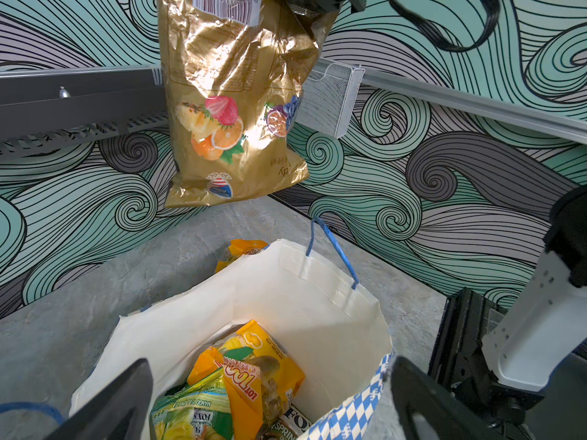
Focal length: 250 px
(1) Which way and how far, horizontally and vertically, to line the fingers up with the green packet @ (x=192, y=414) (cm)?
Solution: 10.0 centimetres to the left, 26.2 centimetres down
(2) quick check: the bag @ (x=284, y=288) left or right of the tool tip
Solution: right
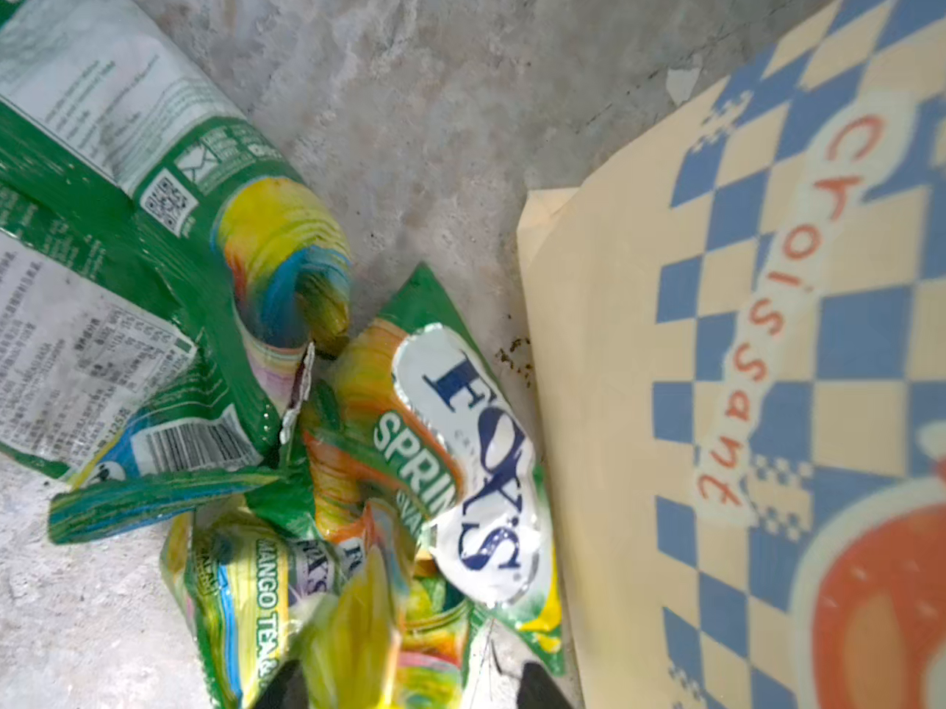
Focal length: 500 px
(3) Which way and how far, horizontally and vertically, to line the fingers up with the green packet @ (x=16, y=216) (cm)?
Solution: 9.4 centimetres to the left, 7.2 centimetres up
